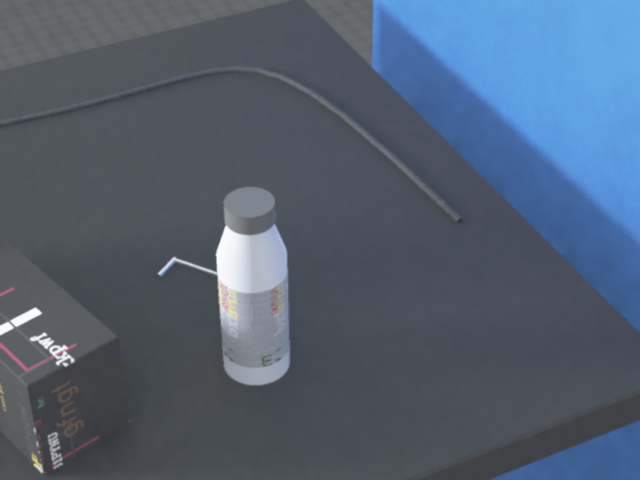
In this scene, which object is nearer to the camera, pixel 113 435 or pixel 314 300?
pixel 113 435

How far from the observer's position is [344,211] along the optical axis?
101.1cm

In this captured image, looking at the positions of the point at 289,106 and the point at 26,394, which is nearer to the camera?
the point at 26,394

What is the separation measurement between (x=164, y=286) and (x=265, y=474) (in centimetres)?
18.7

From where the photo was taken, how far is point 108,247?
979 mm

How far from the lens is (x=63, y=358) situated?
2.565ft

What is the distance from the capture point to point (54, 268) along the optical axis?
37.84 inches

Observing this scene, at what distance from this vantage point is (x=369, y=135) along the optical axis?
1080 millimetres

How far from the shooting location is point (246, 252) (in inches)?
31.83

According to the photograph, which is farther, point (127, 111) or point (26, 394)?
point (127, 111)

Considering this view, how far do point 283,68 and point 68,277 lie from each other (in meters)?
0.311

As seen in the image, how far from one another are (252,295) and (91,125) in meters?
0.338

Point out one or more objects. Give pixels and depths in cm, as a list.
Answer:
- hex key (187, 265): 96.0 cm

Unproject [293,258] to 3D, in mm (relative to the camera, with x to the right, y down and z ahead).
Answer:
(-19, 13, 968)

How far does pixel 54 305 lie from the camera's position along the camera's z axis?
2.684 ft

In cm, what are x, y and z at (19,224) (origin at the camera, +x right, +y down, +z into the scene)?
(-21.9, -1.1, 100.1)

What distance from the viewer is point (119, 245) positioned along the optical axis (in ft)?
3.219

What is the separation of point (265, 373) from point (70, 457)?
0.131 m
